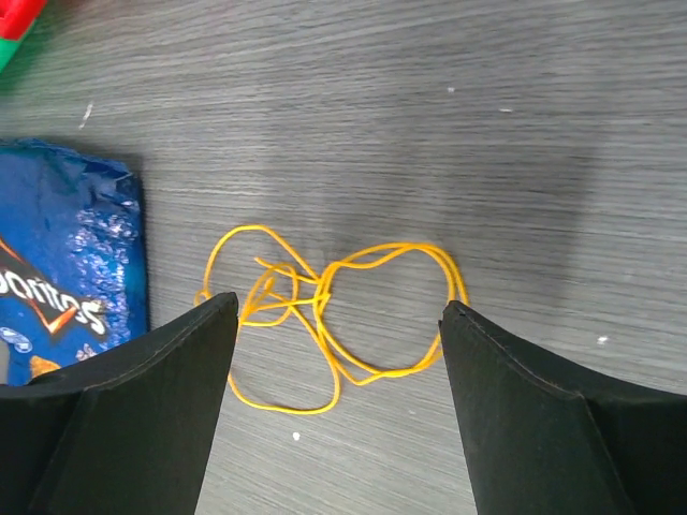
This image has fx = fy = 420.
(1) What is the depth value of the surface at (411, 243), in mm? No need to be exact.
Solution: 179
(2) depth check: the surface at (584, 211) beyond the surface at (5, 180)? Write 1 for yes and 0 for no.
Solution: 0
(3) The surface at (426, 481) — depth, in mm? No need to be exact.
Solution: 208
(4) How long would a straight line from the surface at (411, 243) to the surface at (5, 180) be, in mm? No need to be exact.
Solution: 277
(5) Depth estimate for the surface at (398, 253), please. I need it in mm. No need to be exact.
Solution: 183
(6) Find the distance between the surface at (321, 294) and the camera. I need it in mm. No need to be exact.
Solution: 207
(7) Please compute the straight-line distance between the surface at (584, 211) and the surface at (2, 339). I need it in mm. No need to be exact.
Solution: 442
